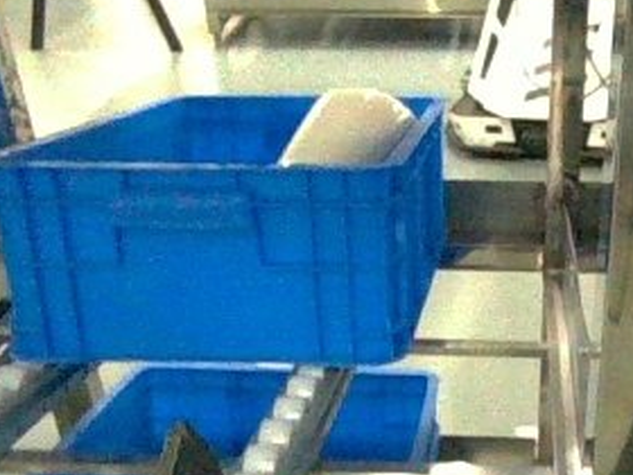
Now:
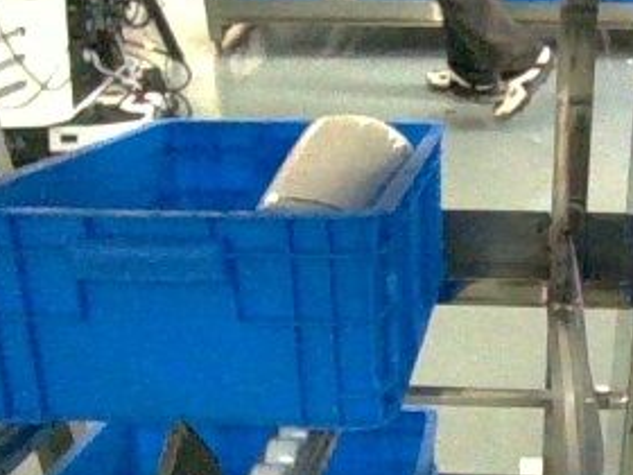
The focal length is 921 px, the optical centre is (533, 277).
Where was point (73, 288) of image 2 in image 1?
[111, 236]
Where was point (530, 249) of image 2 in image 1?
[526, 218]
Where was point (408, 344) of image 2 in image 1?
[414, 295]
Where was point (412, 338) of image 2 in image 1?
[418, 290]
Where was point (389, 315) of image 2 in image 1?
[399, 263]
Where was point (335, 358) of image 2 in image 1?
[350, 301]
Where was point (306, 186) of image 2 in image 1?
[320, 148]
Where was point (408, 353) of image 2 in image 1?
[414, 304]
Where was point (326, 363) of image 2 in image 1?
[342, 305]
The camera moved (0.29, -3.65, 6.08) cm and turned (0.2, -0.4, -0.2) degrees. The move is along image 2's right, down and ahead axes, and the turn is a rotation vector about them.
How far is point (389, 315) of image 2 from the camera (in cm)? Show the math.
Same point in image 1: (399, 263)
Lens distortion: small
Corrected for the turn = (399, 263) rotated by (-0.2, 0.4, 0.2) degrees = (406, 266)
Parallax in y = 266 − 315 = -49 px
Pixels from centre = 266 − 277 = -11 px
Depth = (focal length × move down − pixels from centre × move ahead) / parallax = (921 × (-3.65) − (-11) × 6.08) / (-49) = (-3361.65 − (-66.88)) / (-49) = -3294.77 / (-49) = 67.2 cm
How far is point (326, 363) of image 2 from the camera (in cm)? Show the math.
Same point in image 1: (342, 305)
Lens distortion: small
Corrected for the turn = (342, 305) rotated by (-0.2, 0.4, 0.2) degrees = (349, 308)
Parallax in y = 308 − 363 = -55 px
Pixels from centre = 308 − 277 = 31 px
Depth = (focal length × move down − pixels from centre × move ahead) / parallax = (921 × (-3.65) − 31 × 6.08) / (-55) = (-3361.65 − 188.48) / (-55) = -3550.13 / (-55) = 64.5 cm
